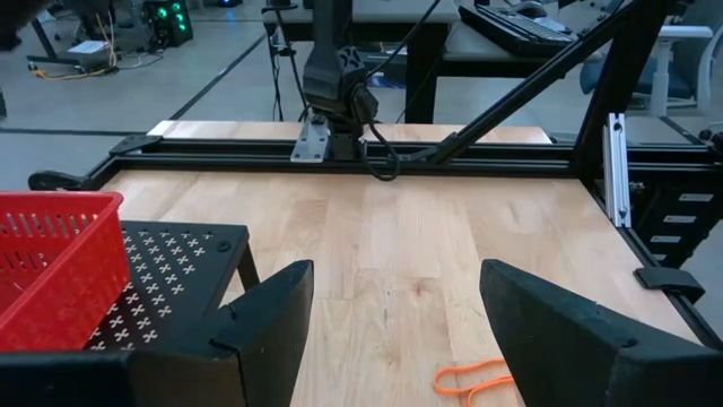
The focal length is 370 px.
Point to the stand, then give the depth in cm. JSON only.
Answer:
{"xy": [170, 277], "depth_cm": 22.5}

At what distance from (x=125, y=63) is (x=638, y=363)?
4.61 m

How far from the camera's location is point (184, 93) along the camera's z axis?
306.0 centimetres

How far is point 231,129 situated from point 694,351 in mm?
716

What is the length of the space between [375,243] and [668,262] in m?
0.54

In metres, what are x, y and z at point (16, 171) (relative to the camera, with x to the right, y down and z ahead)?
(-2.056, -0.211, 2.138)

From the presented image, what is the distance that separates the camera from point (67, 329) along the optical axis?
0.17 meters

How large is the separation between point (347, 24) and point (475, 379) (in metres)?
0.43

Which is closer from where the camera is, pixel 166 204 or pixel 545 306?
pixel 545 306

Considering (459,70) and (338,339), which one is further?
(459,70)

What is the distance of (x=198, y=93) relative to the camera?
120.46 inches

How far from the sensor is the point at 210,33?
4.56 m

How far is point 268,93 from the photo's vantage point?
9.956 ft

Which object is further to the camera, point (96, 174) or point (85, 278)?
point (96, 174)

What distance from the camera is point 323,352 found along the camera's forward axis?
1.086ft

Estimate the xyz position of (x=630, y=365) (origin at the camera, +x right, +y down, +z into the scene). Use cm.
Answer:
(4.0, 2.4, 5.4)

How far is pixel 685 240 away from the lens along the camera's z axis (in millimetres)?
588

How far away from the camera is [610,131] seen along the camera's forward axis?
1.575ft
